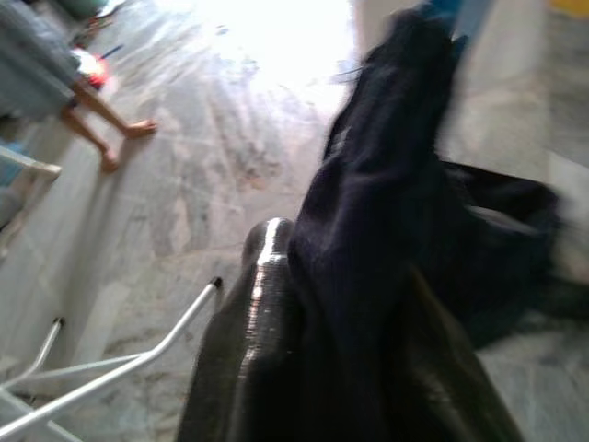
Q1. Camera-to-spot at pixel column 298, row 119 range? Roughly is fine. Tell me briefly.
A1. About 1144 mm.

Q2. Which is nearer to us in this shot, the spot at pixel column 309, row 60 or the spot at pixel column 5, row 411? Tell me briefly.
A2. That would be the spot at pixel column 5, row 411.

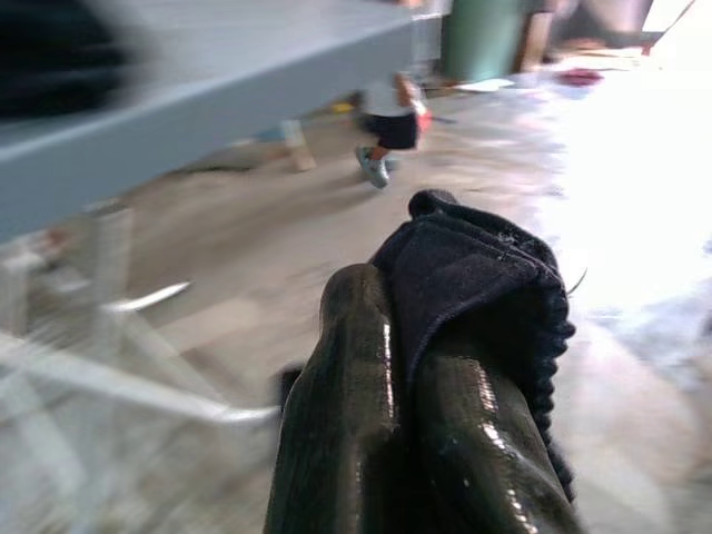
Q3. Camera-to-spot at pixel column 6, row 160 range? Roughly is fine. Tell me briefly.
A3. About 235 mm.

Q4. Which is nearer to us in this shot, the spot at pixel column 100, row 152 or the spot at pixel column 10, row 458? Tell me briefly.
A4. That would be the spot at pixel column 100, row 152.

